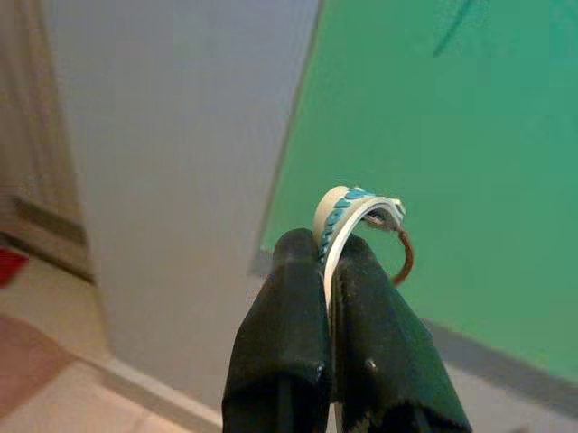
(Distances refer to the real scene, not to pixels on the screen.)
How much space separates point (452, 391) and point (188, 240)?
0.411m

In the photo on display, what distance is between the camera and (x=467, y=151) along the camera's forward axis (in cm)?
28.1

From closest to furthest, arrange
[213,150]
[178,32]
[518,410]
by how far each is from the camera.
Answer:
[178,32], [213,150], [518,410]

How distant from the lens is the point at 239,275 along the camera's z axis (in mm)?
446

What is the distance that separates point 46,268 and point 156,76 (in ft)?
2.337

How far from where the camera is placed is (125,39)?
0.325 meters

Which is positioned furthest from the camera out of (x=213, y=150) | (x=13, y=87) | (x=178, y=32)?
(x=13, y=87)

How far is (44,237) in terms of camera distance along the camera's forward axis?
0.807 meters

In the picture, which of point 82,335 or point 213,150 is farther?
point 82,335

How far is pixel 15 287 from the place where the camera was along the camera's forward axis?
805 millimetres

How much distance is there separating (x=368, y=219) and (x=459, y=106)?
22.2 centimetres

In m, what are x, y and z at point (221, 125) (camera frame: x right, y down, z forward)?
(-0.066, -0.085, 0.340)

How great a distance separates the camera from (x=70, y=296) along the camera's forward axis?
811 millimetres

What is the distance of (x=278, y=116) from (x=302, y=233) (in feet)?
0.802

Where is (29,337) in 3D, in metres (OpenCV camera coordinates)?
(-0.548, 0.251, 0.758)

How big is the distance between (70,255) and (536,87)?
34.97 inches

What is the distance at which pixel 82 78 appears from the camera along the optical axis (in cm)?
36.4

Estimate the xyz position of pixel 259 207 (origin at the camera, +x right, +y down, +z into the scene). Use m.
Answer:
(-0.034, -0.010, 0.378)

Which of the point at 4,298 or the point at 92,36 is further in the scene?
the point at 4,298

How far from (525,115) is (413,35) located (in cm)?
9.7

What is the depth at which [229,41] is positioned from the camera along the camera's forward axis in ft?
0.973

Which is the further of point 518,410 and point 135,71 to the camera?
point 518,410

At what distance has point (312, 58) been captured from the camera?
0.282 m
